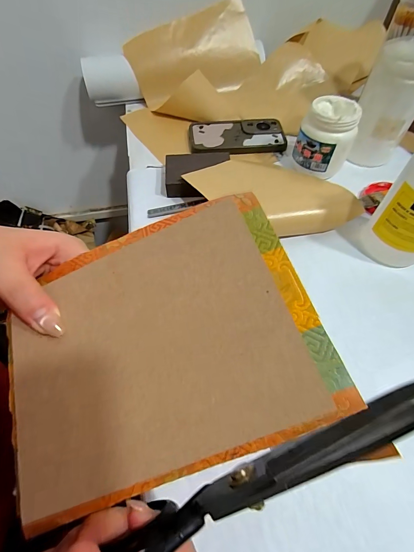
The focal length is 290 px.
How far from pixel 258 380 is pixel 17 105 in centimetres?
76.5

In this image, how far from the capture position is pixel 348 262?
1.192 ft

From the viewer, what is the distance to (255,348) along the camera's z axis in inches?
5.46

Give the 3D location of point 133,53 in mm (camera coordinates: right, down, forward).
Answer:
(-143, -431, 554)

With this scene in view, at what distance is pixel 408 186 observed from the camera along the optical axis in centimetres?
29.1

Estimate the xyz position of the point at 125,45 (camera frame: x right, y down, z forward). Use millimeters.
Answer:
(-154, -433, 537)

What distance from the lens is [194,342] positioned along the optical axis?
0.15 m

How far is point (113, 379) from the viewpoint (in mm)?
154

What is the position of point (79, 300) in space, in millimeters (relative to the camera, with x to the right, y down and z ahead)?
(-80, 15, 179)

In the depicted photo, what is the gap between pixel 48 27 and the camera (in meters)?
0.45

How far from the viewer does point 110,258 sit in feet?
0.60

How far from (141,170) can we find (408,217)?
1.212ft

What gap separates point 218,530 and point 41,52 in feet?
2.34

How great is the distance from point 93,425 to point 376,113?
19.33 inches

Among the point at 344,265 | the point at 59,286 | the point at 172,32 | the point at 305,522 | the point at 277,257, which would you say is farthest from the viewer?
the point at 172,32

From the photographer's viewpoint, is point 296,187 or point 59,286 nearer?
point 59,286

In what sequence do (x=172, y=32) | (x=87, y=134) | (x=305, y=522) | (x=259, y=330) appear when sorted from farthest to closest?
(x=87, y=134)
(x=172, y=32)
(x=305, y=522)
(x=259, y=330)

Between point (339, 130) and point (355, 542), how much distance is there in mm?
433

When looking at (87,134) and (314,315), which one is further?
(87,134)

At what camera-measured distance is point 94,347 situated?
6.51 inches

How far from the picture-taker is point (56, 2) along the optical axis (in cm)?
40.6

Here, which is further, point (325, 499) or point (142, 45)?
point (142, 45)

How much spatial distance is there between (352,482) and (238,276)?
0.21m
